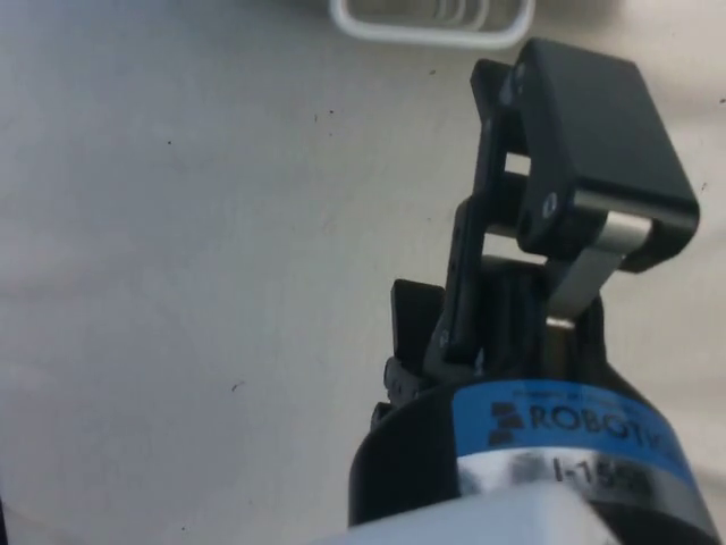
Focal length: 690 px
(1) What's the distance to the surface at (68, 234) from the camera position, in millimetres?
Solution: 574 millimetres
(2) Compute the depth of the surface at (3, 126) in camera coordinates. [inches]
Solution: 21.3 inches
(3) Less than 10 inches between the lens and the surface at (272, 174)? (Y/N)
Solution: N
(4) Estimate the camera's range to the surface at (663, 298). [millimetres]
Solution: 586 millimetres
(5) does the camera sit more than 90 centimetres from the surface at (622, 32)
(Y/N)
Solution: N
